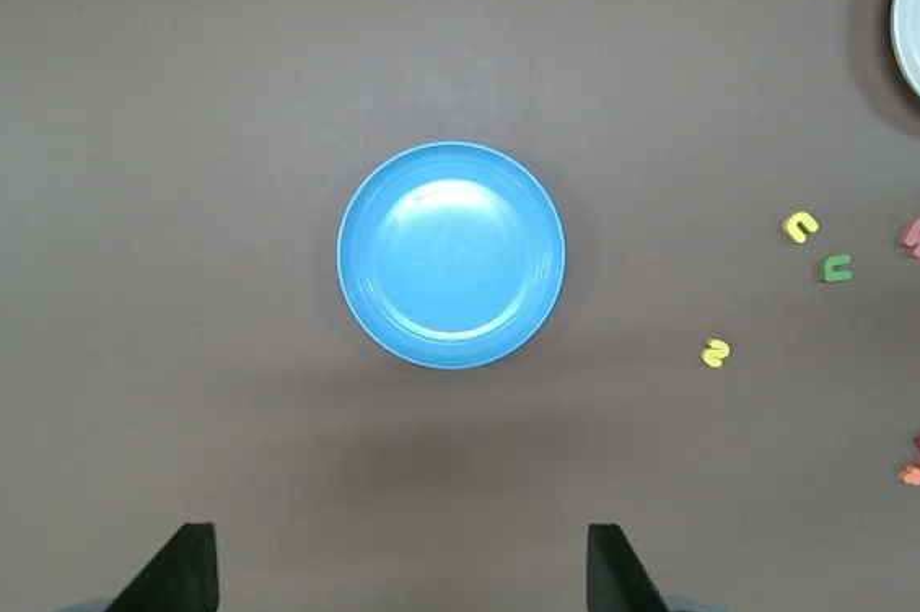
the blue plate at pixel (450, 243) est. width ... 20 centimeters.
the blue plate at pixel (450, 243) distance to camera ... 56 centimeters.
